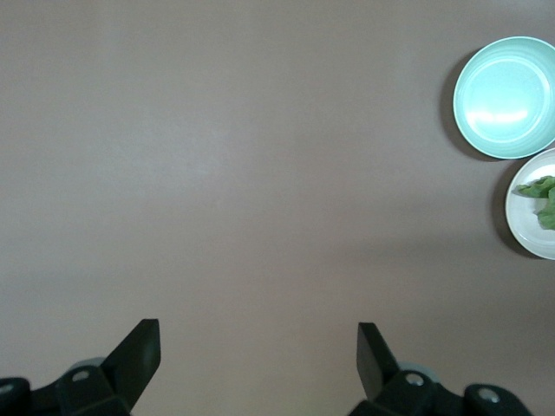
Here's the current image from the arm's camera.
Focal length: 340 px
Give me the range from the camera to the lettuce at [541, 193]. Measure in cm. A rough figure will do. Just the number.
58
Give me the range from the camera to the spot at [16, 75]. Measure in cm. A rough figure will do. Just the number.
61
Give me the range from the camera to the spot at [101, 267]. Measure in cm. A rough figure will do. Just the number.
64
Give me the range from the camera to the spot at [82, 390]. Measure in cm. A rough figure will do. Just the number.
10
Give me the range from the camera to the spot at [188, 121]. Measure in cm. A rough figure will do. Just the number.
61
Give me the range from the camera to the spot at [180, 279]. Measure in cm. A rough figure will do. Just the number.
64
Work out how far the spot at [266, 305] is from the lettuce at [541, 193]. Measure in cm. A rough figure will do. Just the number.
53
